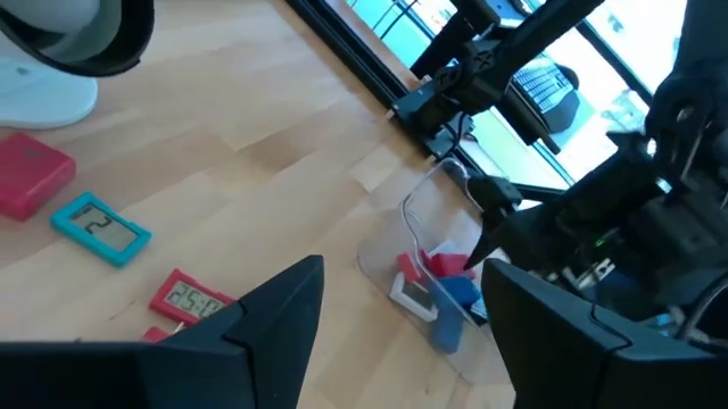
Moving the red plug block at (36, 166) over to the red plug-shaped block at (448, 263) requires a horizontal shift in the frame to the right.
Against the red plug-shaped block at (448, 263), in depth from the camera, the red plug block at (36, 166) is closer.
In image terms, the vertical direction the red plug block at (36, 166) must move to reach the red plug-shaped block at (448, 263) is down.
